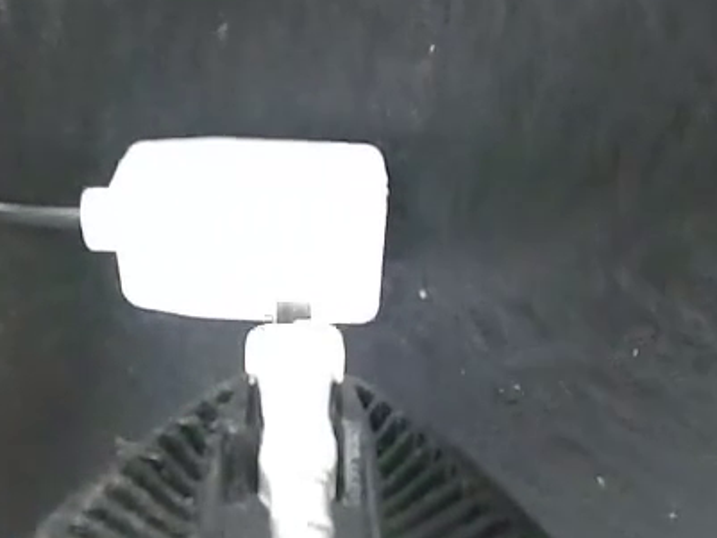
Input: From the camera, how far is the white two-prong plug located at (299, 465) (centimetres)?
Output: 12.0 cm
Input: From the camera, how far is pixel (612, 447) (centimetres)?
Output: 19.3 cm
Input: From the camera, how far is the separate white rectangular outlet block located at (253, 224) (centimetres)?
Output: 14.0 cm
